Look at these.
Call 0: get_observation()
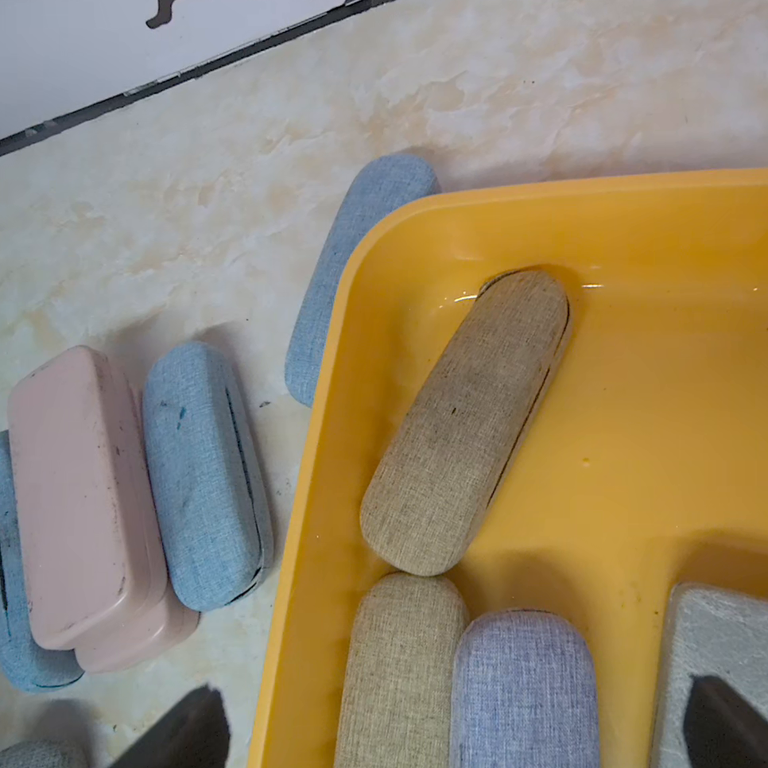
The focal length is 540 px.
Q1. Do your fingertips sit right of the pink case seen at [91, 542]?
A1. yes

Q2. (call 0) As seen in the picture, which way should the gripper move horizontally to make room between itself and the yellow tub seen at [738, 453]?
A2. left

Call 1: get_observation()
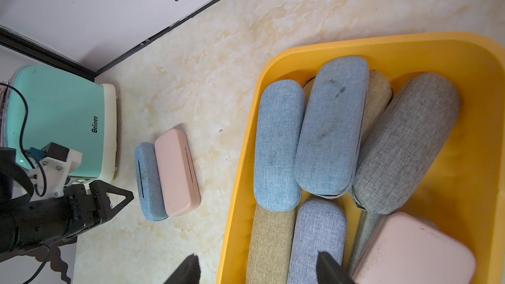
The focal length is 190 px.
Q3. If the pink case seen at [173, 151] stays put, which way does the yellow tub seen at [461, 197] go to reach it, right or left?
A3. left

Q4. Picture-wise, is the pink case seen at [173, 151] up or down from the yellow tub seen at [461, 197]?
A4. up

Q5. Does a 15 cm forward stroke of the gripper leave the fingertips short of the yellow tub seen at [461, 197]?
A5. no

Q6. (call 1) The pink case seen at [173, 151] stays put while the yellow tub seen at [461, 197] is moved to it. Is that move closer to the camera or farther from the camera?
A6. farther

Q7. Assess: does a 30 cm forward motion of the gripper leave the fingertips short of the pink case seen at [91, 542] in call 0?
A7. no

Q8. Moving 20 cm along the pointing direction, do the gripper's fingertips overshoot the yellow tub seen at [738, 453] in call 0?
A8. yes

